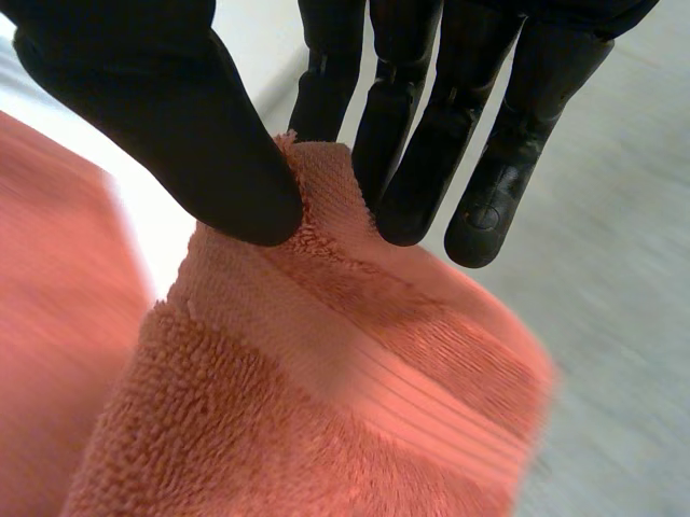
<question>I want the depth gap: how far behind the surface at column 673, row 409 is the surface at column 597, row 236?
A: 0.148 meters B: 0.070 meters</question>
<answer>B: 0.070 meters</answer>
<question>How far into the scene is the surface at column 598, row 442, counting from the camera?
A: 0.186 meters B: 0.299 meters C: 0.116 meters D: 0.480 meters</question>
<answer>D: 0.480 meters</answer>
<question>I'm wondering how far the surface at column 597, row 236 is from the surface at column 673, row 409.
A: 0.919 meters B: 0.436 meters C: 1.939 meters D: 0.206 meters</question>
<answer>D: 0.206 meters</answer>
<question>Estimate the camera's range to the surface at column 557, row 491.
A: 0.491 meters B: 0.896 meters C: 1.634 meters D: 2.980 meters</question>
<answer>A: 0.491 meters</answer>
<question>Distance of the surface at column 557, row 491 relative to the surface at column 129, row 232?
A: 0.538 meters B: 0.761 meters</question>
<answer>A: 0.538 meters</answer>
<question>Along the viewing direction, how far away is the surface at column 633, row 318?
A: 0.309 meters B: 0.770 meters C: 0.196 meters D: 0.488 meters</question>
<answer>D: 0.488 meters</answer>
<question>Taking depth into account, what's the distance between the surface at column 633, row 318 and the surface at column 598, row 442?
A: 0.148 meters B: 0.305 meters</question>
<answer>A: 0.148 meters</answer>
